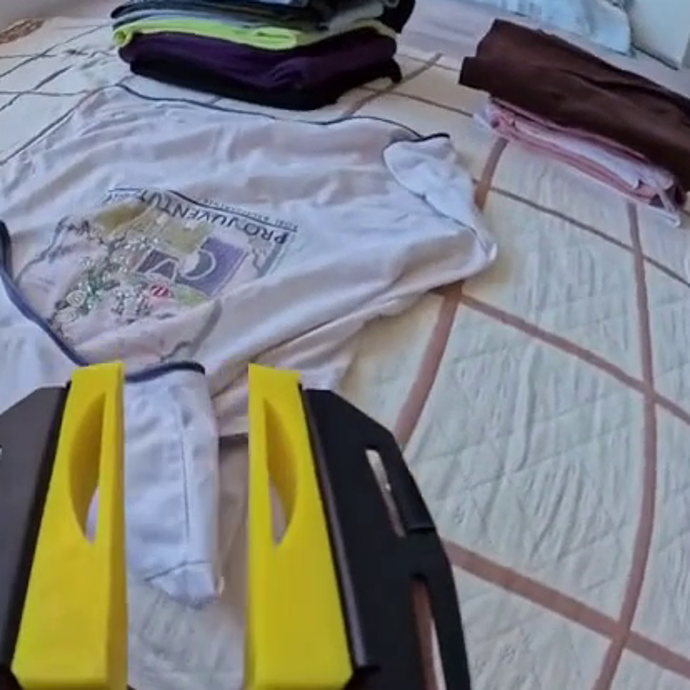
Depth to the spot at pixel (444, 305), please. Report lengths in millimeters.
368

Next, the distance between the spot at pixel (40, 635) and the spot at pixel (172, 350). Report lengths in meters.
0.267

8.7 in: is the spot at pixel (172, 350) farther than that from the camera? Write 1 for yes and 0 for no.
1

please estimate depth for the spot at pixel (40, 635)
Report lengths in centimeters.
4.7

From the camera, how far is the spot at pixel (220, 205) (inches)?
16.3

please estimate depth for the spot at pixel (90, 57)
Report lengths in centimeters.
70.2

